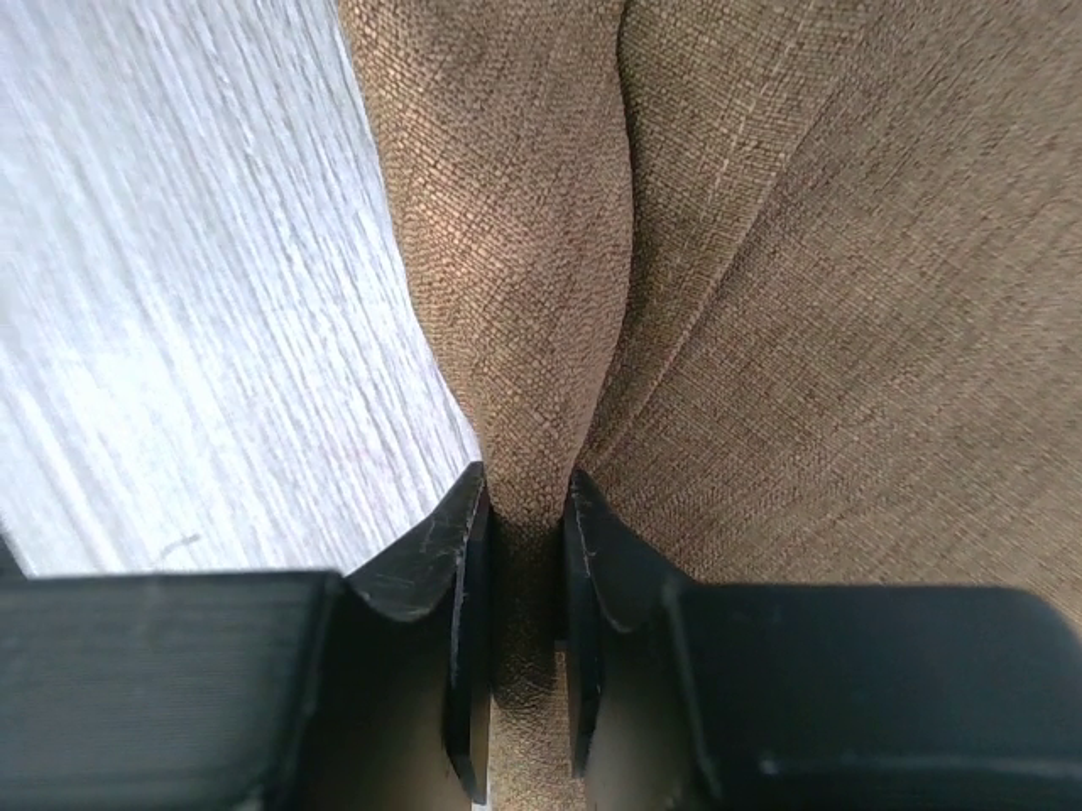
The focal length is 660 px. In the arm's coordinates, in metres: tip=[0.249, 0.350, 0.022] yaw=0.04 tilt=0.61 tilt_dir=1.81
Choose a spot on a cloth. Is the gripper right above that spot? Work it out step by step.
Cloth: pixel (741, 254)
Where the gripper would land: (535, 473)
Gap right in the picture ≈ 0.042 m
Gap up in the picture ≈ 0.051 m
Picture right, in the arm's axes = (cos(yaw), sin(yaw)) = (cos(0.04), sin(0.04)) = (0.999, 0.040)
Picture up, in the arm's axes = (-sin(yaw), cos(yaw)) = (-0.040, 0.999)
Move = gap right × picture right + gap up × picture up = 0.042 × (0.999, 0.040) + 0.051 × (-0.040, 0.999) = (0.040, 0.053) m
Goal = tip + move = (0.249, 0.350) + (0.040, 0.053) = (0.289, 0.403) m
Length of the move = √(0.040² + 0.053²) = 0.066 m
Lined up (within 0.02 m)? 0.066 ≥ 0.02, so no
